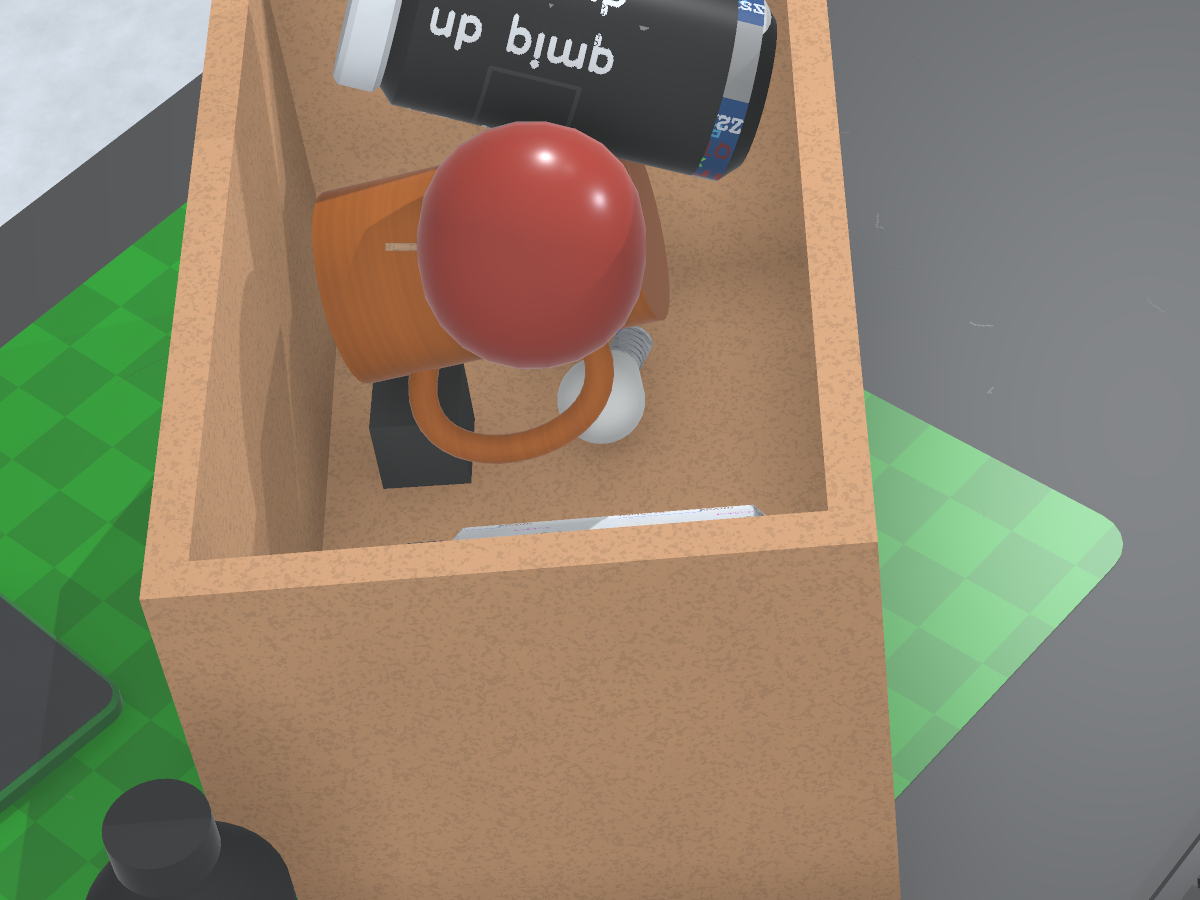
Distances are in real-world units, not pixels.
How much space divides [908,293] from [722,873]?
0.278 metres

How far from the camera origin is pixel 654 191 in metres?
1.116

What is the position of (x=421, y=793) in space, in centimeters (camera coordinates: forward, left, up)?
(90.1, 5.2, -10.0)

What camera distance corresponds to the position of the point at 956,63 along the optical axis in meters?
1.210

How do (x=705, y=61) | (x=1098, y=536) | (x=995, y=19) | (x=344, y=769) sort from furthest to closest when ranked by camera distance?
(x=995, y=19) → (x=1098, y=536) → (x=705, y=61) → (x=344, y=769)

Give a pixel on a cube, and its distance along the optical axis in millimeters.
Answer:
[407, 441], 1065 millimeters

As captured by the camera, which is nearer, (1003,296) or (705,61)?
(705,61)

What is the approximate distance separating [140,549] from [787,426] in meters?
0.231

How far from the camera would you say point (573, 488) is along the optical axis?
1.074 metres

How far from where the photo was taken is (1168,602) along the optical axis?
1.015 metres

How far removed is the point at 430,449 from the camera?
106.8cm

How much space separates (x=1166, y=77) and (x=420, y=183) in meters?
0.326

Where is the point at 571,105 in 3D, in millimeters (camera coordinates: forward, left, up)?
(969, 9, 108)

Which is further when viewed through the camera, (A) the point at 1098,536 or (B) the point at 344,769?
(A) the point at 1098,536

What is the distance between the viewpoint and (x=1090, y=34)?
1.213 m

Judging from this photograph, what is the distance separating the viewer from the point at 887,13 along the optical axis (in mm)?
1235

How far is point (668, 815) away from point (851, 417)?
0.139m

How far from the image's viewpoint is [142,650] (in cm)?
104.9
